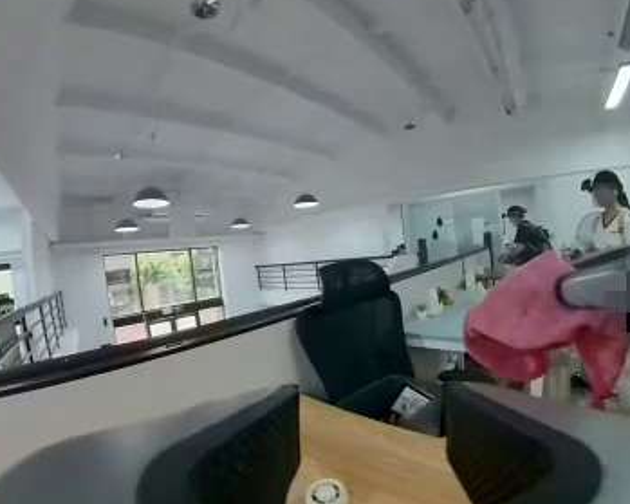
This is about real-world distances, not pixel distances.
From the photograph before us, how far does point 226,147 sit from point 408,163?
144.99 inches

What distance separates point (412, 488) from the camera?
0.39 meters

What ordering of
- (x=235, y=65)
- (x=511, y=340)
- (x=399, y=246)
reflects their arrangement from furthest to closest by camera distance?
(x=399, y=246) → (x=235, y=65) → (x=511, y=340)

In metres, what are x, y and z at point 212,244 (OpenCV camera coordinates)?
(-2.597, -0.184, 6.915)

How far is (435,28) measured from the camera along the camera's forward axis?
7.858ft

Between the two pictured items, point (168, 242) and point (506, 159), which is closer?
point (506, 159)

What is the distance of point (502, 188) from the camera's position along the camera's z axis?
4266 mm

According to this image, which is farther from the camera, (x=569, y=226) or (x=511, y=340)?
(x=569, y=226)

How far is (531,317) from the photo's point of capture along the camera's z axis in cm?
14.8

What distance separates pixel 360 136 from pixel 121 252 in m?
5.74

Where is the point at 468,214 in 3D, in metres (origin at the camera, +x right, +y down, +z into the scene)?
(3.038, -0.792, 4.855)

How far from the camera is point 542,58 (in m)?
2.37

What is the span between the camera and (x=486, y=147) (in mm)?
4245

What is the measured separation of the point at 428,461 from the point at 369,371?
56.3 centimetres

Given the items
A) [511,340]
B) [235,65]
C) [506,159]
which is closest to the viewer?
[511,340]

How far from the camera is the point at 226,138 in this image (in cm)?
491.8

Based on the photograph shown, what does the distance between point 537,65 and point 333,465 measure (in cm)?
472.4

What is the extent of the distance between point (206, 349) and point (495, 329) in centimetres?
76.2

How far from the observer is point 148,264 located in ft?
20.26

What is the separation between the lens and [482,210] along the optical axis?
463.9cm

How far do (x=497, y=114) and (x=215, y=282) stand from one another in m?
7.35

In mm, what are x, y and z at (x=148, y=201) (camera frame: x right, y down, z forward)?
(-2342, -699, 3673)

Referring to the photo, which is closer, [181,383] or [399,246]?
[181,383]
